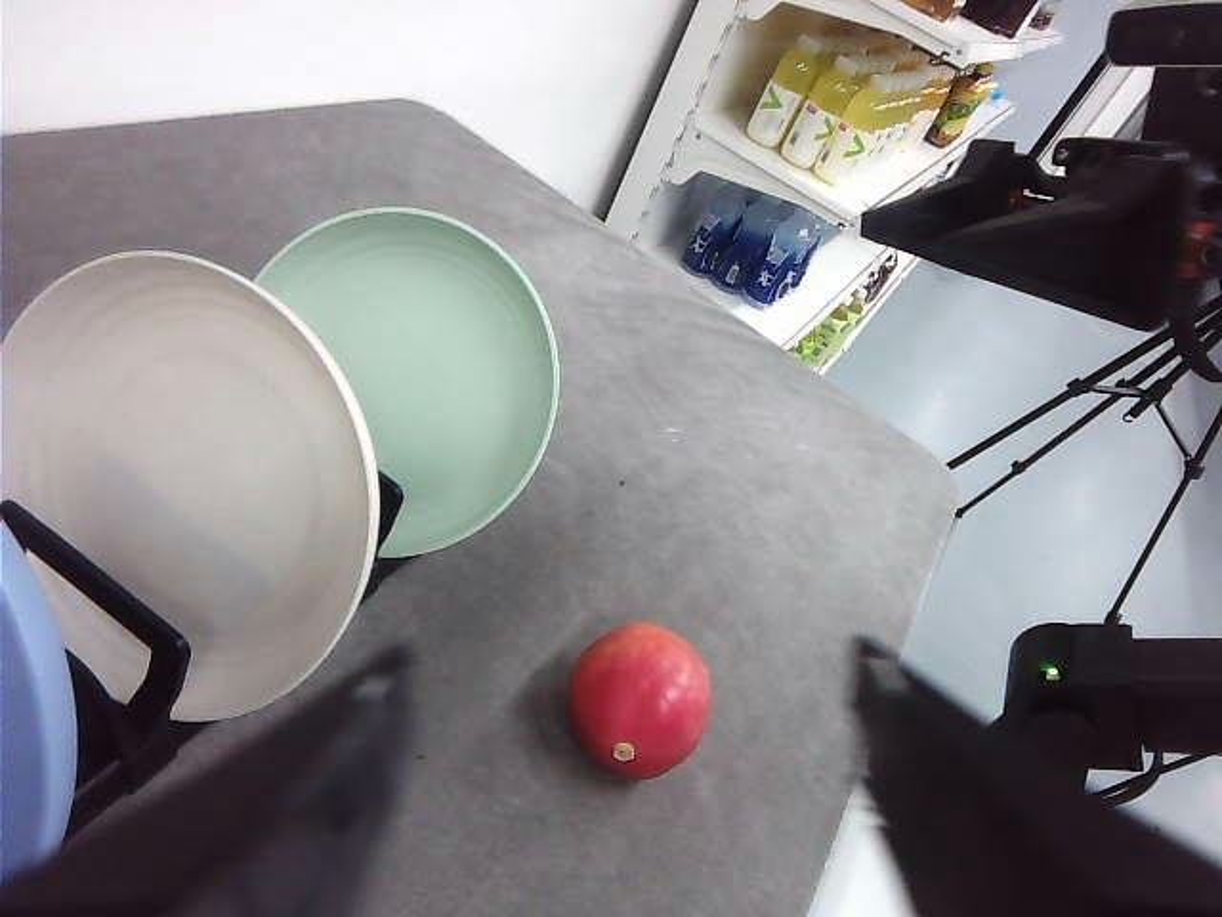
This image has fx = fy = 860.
Measure the width of the pomegranate at pixel column 638, row 688 from the image. [mm] Roughly is fine. Don't use digits.
Seventy-seven millimetres
dist the black rack at pixel column 128, row 740 to the pomegranate at pixel column 638, row 688? [mm] Roughly is fine. Don't use digits.
Two hundred thirty-five millimetres
